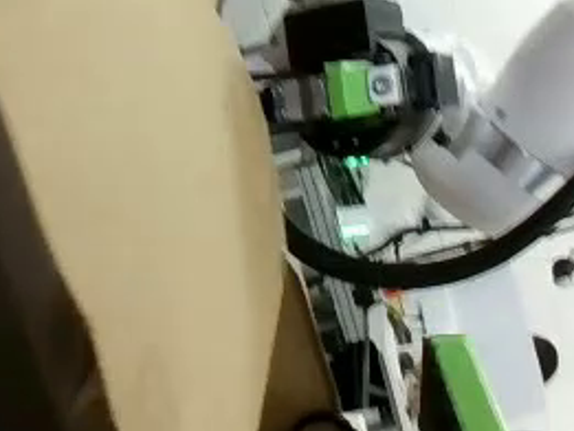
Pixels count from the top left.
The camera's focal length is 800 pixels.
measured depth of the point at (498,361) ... 253.9 centimeters
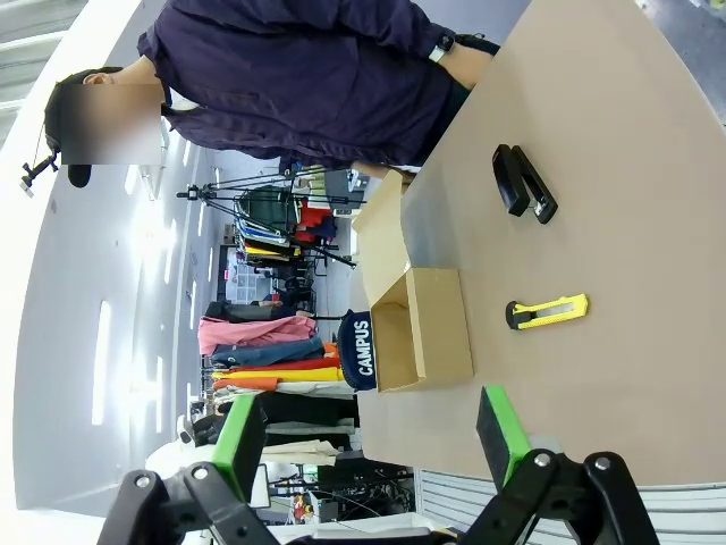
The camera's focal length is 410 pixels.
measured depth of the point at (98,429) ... 288.5 centimeters
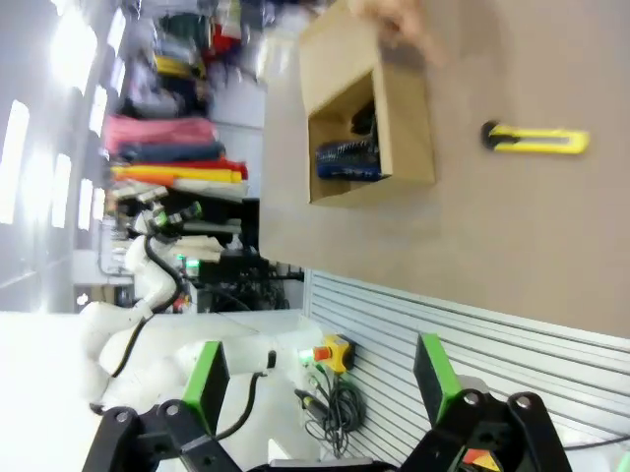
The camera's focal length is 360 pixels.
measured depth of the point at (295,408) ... 127.3 centimeters
